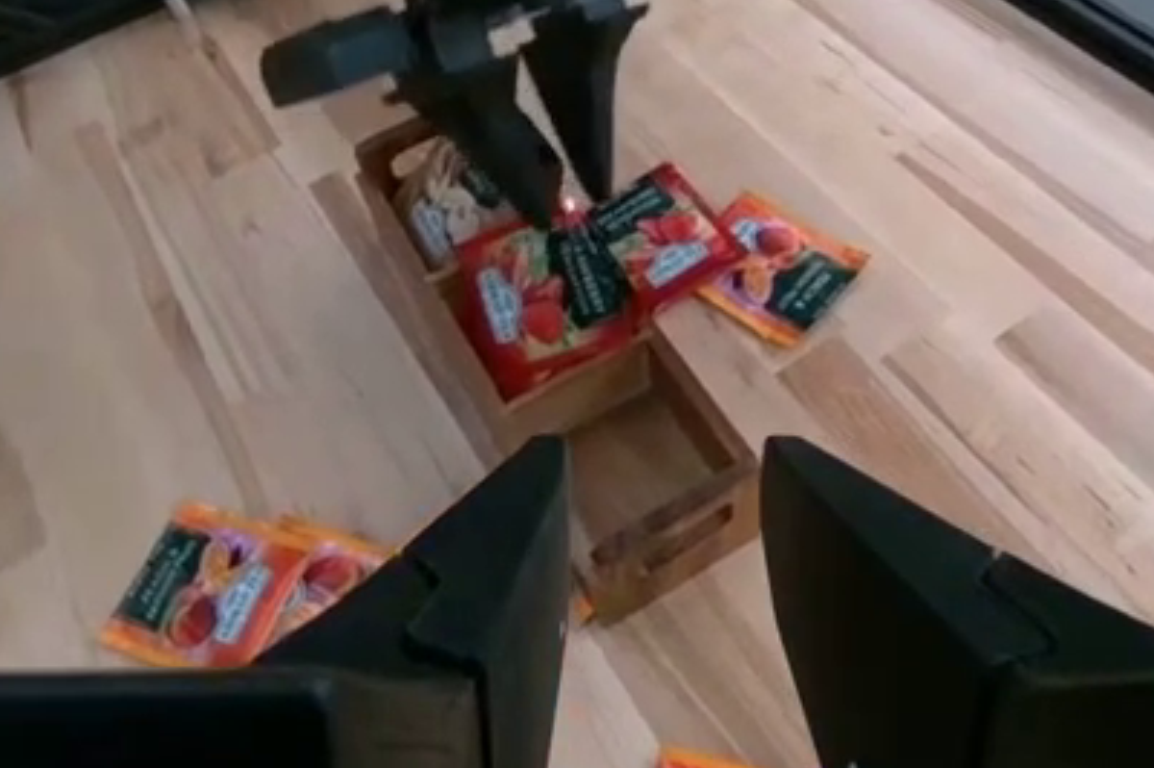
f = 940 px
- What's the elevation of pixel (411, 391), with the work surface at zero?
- approximately 0.0 centimetres
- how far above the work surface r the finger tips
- approximately 27.4 centimetres
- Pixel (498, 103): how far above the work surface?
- approximately 14.1 centimetres
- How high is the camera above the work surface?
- approximately 37.5 centimetres
